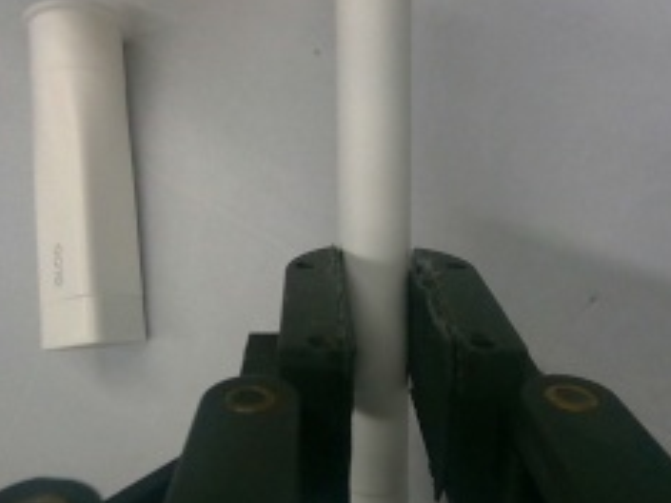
I want to know how far the point at x=24, y=138 is from the point at x=509, y=492. Use inches. Return JSON.
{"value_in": 7.0}
I want to know how far the point at x=646, y=358 is from the long slim tube at pixel x=375, y=138. Use inches. Return JSON.
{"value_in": 2.6}
I want to know how far the point at x=532, y=458 is from the point at x=492, y=101. Use inches. Return JSON.
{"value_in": 3.4}
I want to know how far the point at x=646, y=264 is from the point at x=435, y=310. Use inches. Return JSON.
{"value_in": 2.2}
i need the depth for the point at x=532, y=458
Use inches. Return JSON.
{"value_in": 2.5}
Please identify which of the point at x=646, y=358 and the long slim tube at pixel x=375, y=138 is nearest the camera. Return JSON.
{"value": "long slim tube at pixel x=375, y=138"}
Say the depth of the point at x=509, y=492. Use inches. Return JSON.
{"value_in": 2.8}
